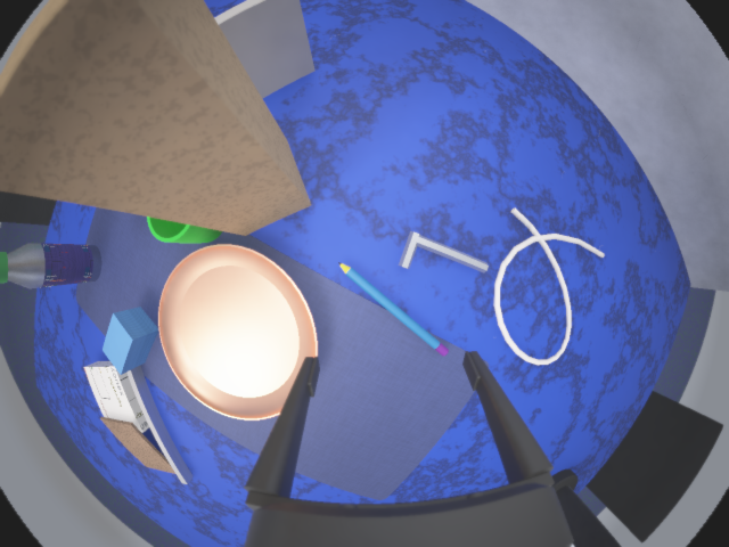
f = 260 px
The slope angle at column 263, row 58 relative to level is 90 degrees.
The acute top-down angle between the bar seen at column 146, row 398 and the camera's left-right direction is 79 degrees.
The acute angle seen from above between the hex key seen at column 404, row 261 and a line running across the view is 20 degrees.
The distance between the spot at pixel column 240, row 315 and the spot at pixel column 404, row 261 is 5.9in.
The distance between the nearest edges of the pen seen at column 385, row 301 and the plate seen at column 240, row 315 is 1.5in.
